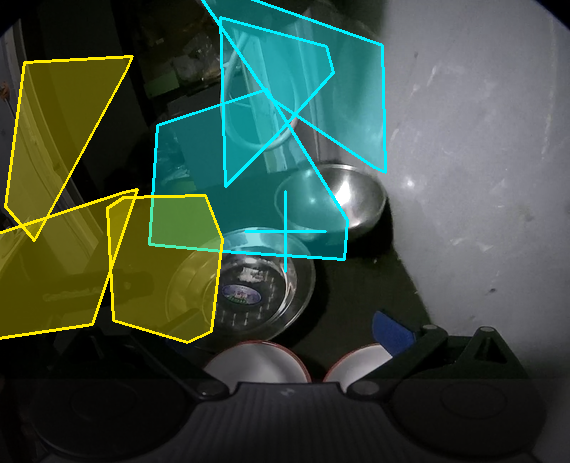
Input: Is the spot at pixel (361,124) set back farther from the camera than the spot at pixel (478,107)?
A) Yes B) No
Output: A)
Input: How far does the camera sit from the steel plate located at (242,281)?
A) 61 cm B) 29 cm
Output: B)
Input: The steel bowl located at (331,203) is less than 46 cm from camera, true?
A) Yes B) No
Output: A)
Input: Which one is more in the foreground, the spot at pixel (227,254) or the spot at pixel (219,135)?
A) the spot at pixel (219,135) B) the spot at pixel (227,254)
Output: B)
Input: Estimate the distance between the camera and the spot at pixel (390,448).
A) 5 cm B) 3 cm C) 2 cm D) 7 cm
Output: B)
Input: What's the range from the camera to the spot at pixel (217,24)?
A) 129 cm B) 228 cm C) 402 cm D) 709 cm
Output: A)
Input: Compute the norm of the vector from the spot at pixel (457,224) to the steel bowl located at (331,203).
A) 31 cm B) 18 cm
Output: B)
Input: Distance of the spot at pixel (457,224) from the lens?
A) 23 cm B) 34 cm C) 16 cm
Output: C)
